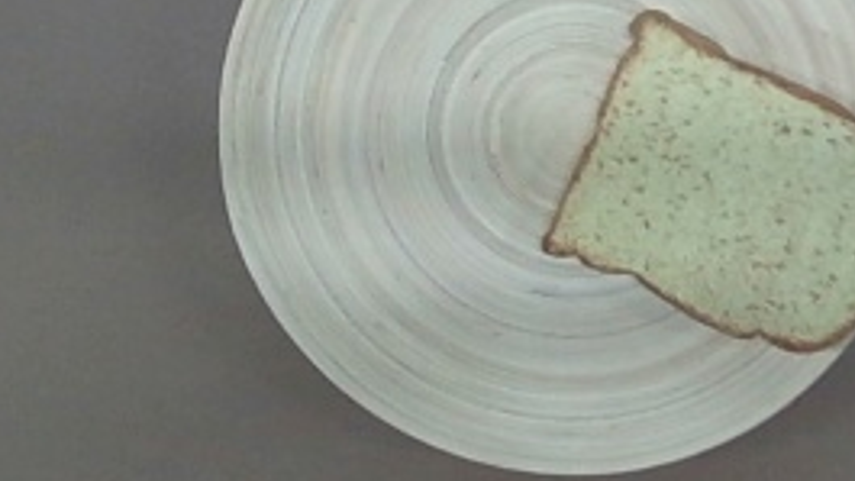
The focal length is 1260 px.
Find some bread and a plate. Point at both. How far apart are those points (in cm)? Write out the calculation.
Bread: at (730, 188), depth ≈ 52.9 cm
Plate: at (430, 27), depth ≈ 54.4 cm
Difference in the image plane ≈ 14.6 cm
Depth difference = 54.4 - 52.9 = 1.5 cm
Straight-line distance = √(difference in the image plane² + depth difference²) = √(14.6² + 1.5²) = 14.7 cm
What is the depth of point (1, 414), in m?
0.592
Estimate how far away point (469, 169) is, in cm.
56.0
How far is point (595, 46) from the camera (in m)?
0.550
